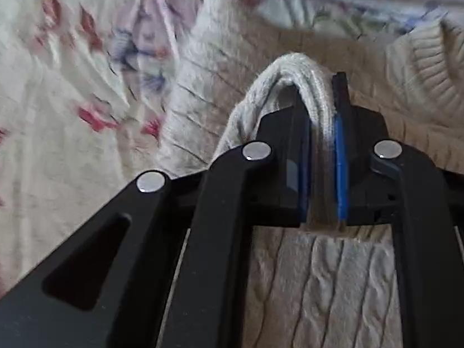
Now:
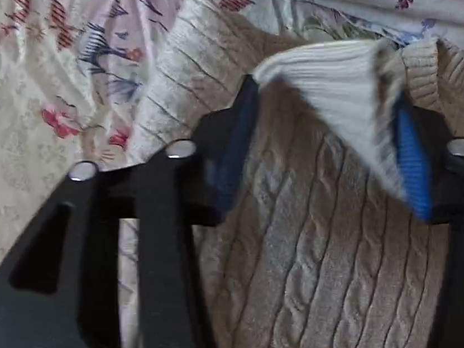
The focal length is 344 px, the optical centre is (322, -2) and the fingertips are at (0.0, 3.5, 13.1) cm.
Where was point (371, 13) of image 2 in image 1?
[376, 1]
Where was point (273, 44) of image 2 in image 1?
[287, 35]
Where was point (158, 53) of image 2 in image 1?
[183, 48]
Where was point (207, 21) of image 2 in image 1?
[226, 11]
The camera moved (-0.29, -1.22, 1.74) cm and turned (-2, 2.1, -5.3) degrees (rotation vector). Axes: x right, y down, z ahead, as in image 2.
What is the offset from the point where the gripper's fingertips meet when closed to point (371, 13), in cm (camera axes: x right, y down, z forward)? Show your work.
Same point in image 1: (376, 1)
Lens distortion: small
With the camera's turn undone = (376, 1) rotated by (2, -2.1, 5.3) degrees = (363, -7)
Shift in y = -7 − 13 = -20 px
Pixels from centre = -7 − (-2) = -5 px
Depth = (focal length × move down − pixels from centre × move ahead) ÷ shift = (344 × (-1.22) − (-5) × 1.74) ÷ (-20) = (-419.68 − (-8.7)) ÷ (-20) = -410.98 ÷ (-20) = 20.5 cm
Right of the camera = (x − centre x) × depth ÷ focal length = (371 − 322) × 20.5 ÷ 344 = 2.9 cm
Down from the camera = (y − centre y) × depth ÷ focal length = (13 − (-2)) × 20.5 ÷ 344 = 0.9 cm
Offset = (right, down, depth) − fingertips = (2.9, 0.9, 20.5) − (0.0, 3.5, 13.1) = (2.9, -2.6, 7.4) cm
If I closed now, would that point be between the fingertips? no
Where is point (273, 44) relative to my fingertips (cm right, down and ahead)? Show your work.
Same point in image 1: (287, 35)
Lens distortion: small
With the camera's turn undone = (287, 35) rotated by (2, -2.1, 5.3) degrees = (272, 19)
Shift in y = 19 − 44 = -25 px
Pixels from centre = 19 − (-2) = 21 px
Depth = (focal length × move down − pixels from centre × move ahead) ÷ shift = (344 × (-1.22) − 21 × 1.74) ÷ (-25) = (-419.68 − 36.54) ÷ (-25) = -456.22 ÷ (-25) = 18.2 cm
Right of the camera = (x − centre x) × depth ÷ focal length = (273 − 322) × 18.2 ÷ 344 = -2.6 cm
Down from the camera = (y − centre y) × depth ÷ focal length = (44 − (-2)) × 18.2 ÷ 344 = 2.4 cm
Offset = (right, down, depth) − fingertips = (-2.6, 2.4, 18.2) − (0.0, 3.5, 13.1) = (-2.6, -1.1, 5.1) cm
If I closed now, would that point be between the fingertips? no
